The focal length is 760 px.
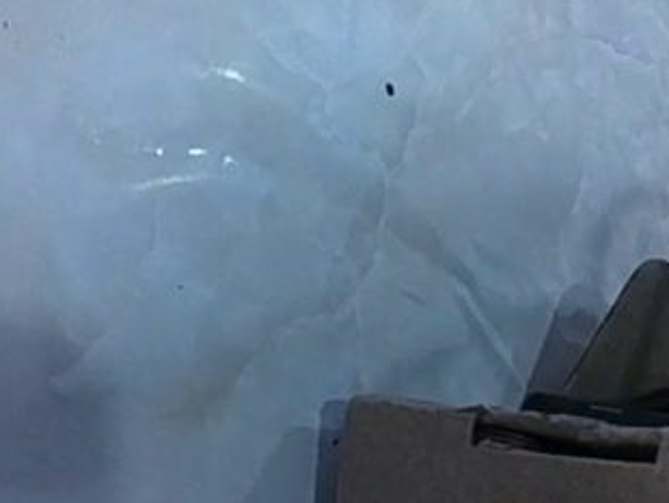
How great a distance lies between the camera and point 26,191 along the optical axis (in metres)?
0.116

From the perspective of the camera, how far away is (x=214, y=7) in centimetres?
14.0

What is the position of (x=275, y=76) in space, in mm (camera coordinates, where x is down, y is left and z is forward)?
(-34, 12, 147)

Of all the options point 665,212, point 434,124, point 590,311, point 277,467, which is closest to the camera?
point 277,467

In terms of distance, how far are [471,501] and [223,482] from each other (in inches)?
1.79

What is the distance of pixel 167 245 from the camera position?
12.9cm

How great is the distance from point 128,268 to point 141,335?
1.1 centimetres

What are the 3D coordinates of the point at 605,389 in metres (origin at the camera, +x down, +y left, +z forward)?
(0.036, -0.069, 0.184)

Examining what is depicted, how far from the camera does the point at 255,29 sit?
145mm

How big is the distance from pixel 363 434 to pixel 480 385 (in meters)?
0.047

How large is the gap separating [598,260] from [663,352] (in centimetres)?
3.4

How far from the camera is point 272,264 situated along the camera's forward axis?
14.0 cm

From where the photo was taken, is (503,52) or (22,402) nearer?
(22,402)

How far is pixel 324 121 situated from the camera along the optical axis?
15.2 centimetres

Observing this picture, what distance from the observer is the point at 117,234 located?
124mm

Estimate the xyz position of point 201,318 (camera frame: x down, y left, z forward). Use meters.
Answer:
(0.011, 0.023, 0.130)

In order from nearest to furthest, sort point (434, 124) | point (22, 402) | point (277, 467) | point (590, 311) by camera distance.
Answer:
1. point (22, 402)
2. point (277, 467)
3. point (434, 124)
4. point (590, 311)

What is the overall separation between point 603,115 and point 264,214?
0.120m

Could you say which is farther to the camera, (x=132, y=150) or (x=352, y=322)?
(x=352, y=322)

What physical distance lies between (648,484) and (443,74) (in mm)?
116

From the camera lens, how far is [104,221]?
12.3cm

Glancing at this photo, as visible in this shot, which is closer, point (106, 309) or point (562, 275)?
point (106, 309)

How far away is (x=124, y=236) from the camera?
0.124 m
